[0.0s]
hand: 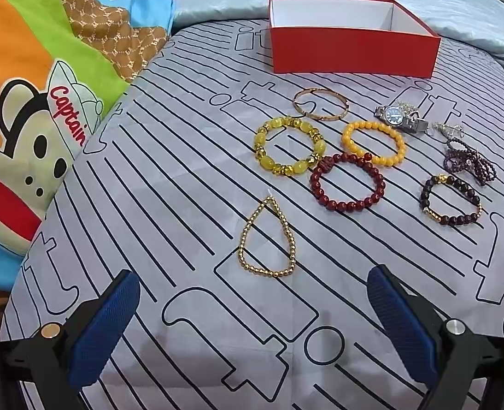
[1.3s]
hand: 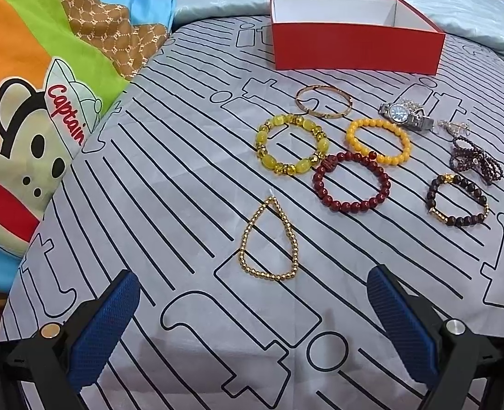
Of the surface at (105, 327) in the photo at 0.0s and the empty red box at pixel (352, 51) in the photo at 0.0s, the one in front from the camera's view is the surface at (105, 327) in the photo at 0.0s.
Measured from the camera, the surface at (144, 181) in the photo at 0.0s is 10 inches away.
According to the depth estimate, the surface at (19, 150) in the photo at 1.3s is 8 inches from the camera.
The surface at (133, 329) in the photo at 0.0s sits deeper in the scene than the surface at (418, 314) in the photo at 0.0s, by 4 inches.
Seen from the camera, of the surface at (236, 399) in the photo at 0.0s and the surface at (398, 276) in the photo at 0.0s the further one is the surface at (398, 276) in the photo at 0.0s.
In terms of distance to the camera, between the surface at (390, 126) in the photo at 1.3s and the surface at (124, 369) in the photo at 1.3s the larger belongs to the surface at (390, 126) in the photo at 1.3s.
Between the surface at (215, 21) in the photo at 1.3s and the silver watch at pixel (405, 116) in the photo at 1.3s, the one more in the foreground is the silver watch at pixel (405, 116) in the photo at 1.3s.
